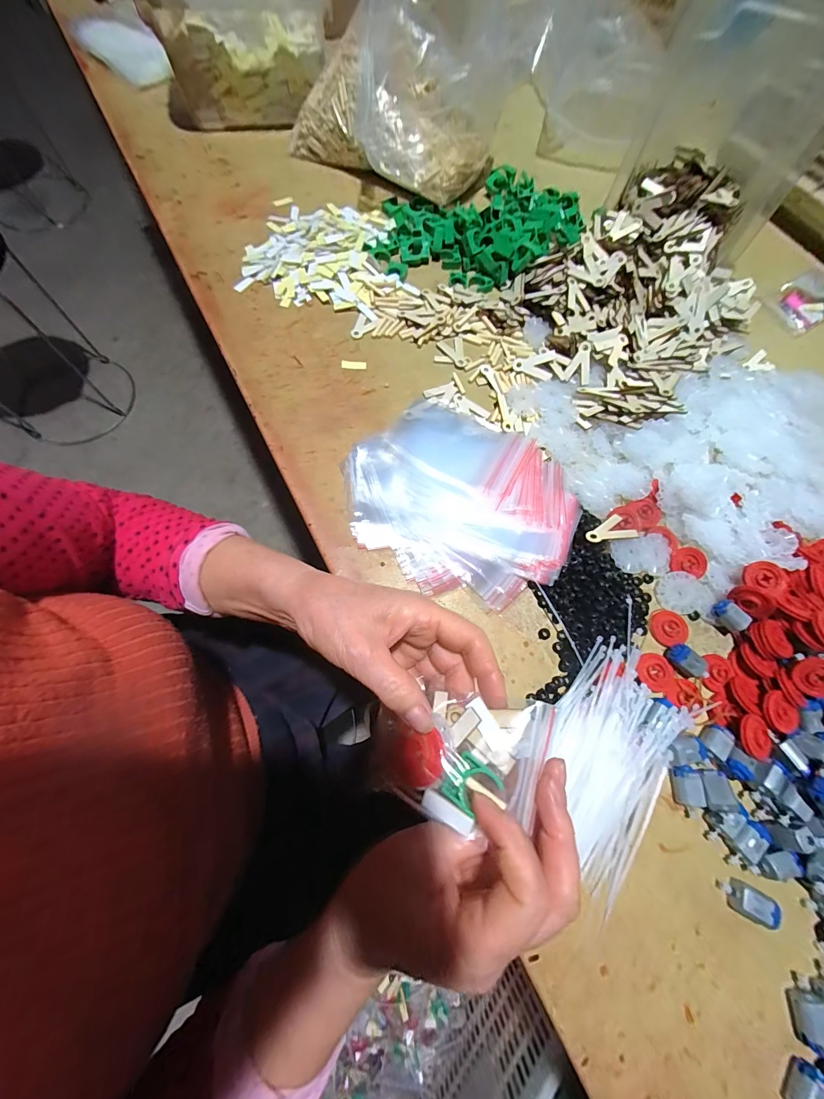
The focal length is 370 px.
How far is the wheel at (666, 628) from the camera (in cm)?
33.9
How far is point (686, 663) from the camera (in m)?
0.317
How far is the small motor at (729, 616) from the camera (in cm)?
33.8
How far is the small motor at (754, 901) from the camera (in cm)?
26.9
